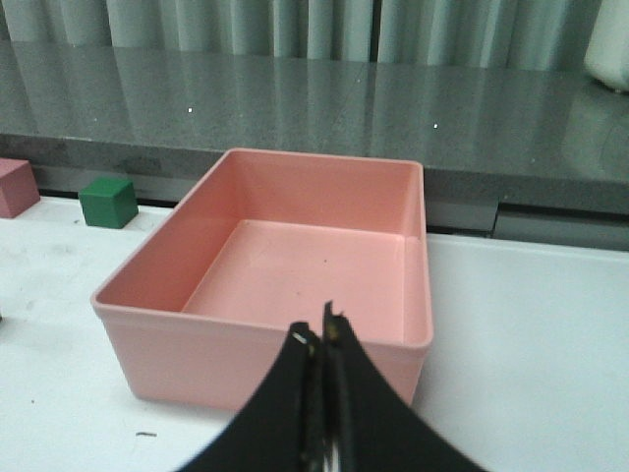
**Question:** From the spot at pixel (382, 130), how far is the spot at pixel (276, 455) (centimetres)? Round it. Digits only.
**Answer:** 67

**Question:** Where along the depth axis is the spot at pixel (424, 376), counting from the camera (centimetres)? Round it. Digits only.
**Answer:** 42

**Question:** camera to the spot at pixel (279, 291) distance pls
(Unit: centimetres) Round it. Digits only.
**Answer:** 51

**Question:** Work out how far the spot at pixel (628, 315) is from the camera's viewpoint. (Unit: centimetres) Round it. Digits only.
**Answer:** 50

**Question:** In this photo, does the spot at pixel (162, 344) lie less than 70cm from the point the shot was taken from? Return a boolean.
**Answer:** True

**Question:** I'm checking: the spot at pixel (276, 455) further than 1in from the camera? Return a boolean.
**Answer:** True

